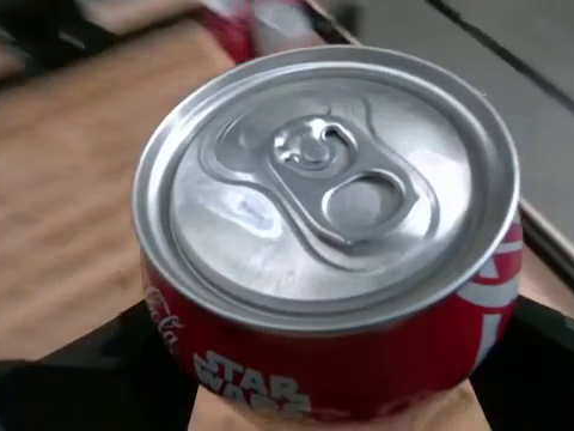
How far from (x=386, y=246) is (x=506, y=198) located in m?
0.021

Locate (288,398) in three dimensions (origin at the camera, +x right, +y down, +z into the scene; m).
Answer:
(0.000, 0.028, 0.060)

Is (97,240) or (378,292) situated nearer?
(378,292)

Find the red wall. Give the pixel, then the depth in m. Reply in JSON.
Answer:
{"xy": [328, 358], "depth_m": 0.057}

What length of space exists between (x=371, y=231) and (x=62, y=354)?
0.052 metres

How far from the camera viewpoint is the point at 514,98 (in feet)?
5.488

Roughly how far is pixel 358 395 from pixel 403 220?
28 mm

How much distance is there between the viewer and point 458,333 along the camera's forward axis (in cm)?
6.0

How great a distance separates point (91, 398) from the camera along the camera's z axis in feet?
0.169

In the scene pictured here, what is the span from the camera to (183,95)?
0.324 m

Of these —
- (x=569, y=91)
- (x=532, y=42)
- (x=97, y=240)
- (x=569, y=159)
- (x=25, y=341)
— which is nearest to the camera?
(x=25, y=341)

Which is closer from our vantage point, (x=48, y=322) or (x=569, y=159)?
(x=48, y=322)

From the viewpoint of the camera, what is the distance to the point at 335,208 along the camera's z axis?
0.061 meters

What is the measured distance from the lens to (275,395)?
0.060m

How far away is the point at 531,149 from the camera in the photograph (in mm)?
1527

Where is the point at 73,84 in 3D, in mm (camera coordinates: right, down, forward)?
(-183, -112, 337)

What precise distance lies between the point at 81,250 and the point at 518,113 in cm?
183.8

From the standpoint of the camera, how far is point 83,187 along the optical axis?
0.281 meters
